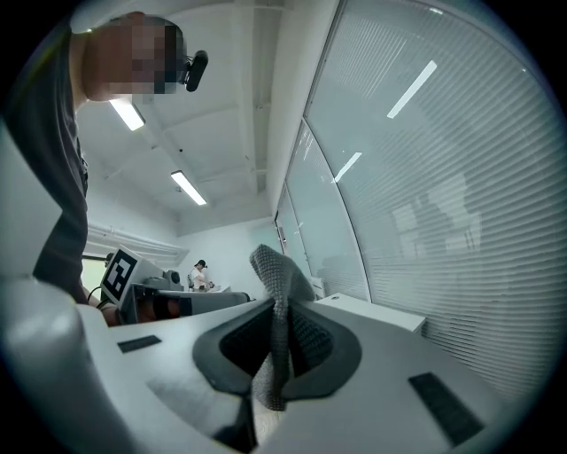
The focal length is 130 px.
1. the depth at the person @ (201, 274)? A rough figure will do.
3.1 meters.
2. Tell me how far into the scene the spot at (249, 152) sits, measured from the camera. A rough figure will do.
2.4 meters.
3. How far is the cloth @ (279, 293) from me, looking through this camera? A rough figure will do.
0.1 meters.
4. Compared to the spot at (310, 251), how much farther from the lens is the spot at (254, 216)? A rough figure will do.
2.3 meters.
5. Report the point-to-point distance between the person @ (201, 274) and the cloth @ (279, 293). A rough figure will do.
3.8 meters.
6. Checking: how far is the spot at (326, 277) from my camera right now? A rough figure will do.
1.4 meters.
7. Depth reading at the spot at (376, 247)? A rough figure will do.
0.7 meters.
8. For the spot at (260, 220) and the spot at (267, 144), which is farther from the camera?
The spot at (260, 220).
